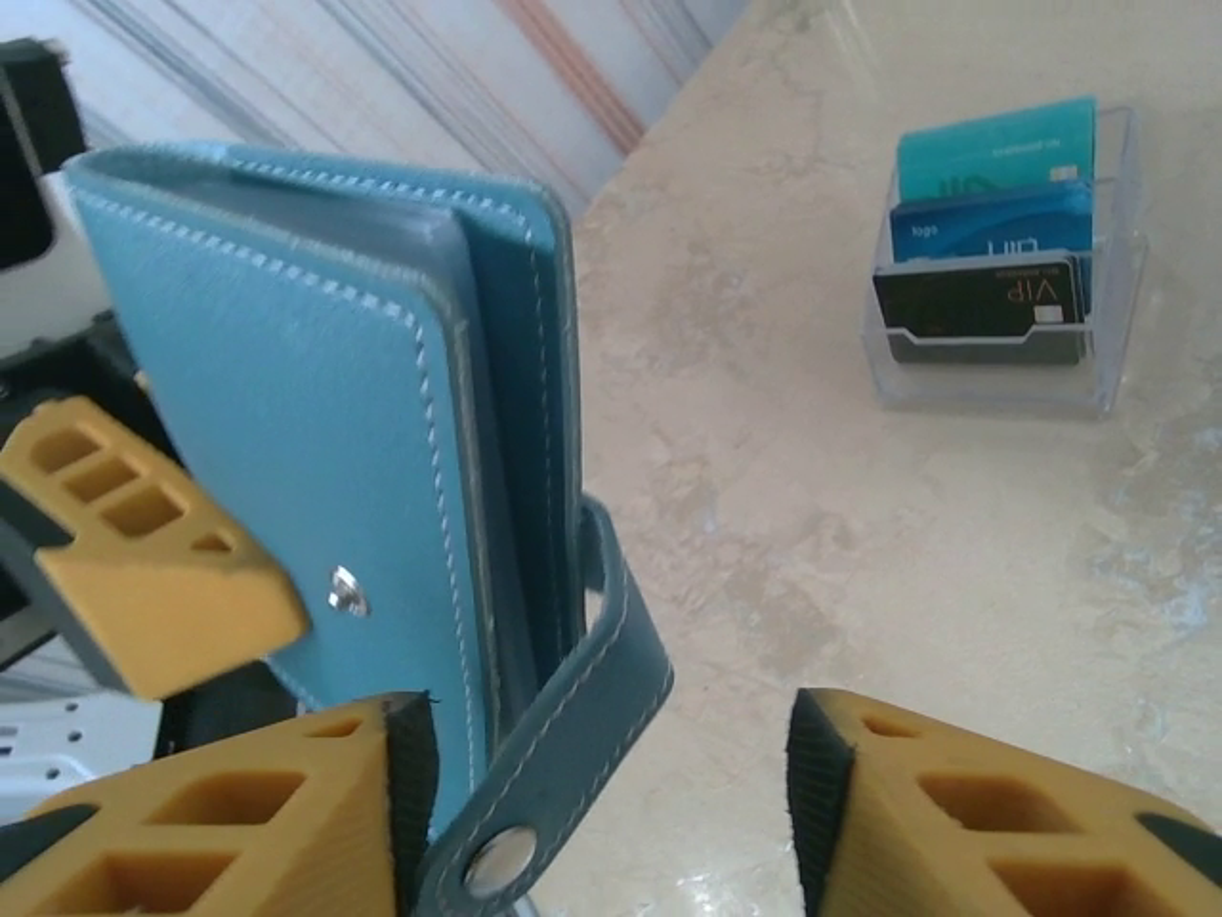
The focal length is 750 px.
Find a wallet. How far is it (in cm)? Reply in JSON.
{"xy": [350, 333], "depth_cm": 7.8}
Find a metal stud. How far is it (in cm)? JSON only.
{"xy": [346, 597], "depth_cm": 11.0}
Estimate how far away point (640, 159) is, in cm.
66.1
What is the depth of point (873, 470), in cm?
38.6
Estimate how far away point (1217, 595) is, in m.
0.276
